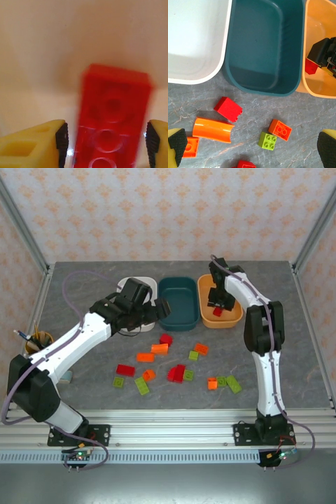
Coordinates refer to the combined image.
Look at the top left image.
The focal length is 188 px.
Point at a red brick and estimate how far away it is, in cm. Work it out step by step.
Position in the image: (115, 104)
Edge pixels: (78, 118), (142, 125)
Size in pixels = √((142 - 78)² + (125 - 118)²) = 64 px
True size ≈ 3.0 cm
Depth = focal length · true size / size in pixels = 188 · 3.0 / 64 = 8.8 cm
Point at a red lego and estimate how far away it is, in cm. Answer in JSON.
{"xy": [112, 121], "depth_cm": 8.5}
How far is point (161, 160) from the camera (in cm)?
7.8
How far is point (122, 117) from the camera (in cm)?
8.5
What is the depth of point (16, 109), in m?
0.112
